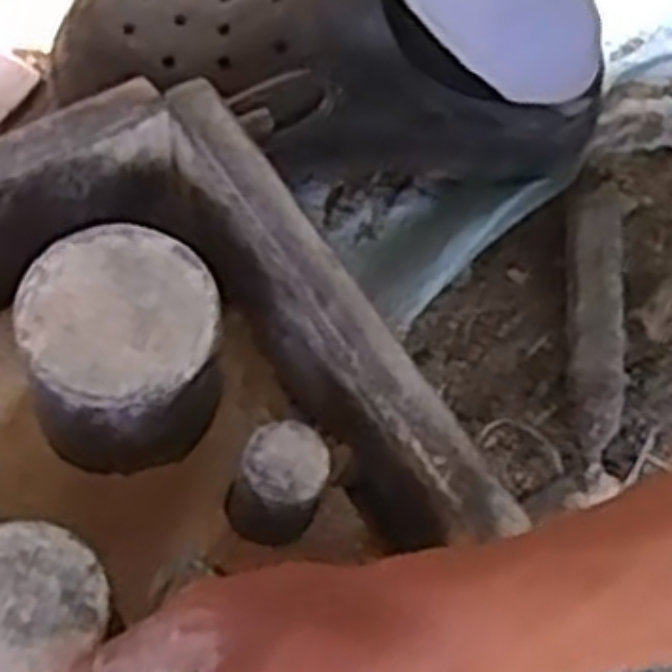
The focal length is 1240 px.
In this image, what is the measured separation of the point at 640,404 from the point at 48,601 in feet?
0.999

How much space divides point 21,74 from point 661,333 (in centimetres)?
34.7

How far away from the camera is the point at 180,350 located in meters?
0.451

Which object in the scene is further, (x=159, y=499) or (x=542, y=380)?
(x=542, y=380)

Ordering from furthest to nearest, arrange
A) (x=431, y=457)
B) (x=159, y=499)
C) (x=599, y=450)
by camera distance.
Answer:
(x=599, y=450) > (x=159, y=499) > (x=431, y=457)

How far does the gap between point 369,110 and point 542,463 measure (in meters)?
0.182

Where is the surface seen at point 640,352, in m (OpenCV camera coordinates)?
(0.147, 0.008, 0.602)

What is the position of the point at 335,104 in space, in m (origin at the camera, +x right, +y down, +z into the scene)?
(0.000, -0.106, 0.580)

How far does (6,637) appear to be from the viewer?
0.395 meters

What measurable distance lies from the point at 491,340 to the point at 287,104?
0.149 metres

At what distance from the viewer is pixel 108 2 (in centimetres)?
59.3

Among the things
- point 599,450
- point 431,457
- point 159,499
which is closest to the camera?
point 431,457

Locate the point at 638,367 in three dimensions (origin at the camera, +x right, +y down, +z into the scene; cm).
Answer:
(14.5, 1.5, 59.6)

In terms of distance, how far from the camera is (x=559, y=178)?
2.113 ft

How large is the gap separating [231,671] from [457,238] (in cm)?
31.0

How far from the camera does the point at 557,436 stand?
1.901ft

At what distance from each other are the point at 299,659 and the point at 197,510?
13.9cm

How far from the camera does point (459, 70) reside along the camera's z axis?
576 mm

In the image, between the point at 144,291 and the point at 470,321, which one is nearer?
the point at 144,291

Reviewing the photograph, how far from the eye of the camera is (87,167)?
0.497 metres

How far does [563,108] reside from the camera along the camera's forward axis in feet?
2.019

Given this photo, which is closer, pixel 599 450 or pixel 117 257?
pixel 117 257

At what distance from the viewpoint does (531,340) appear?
0.606 metres
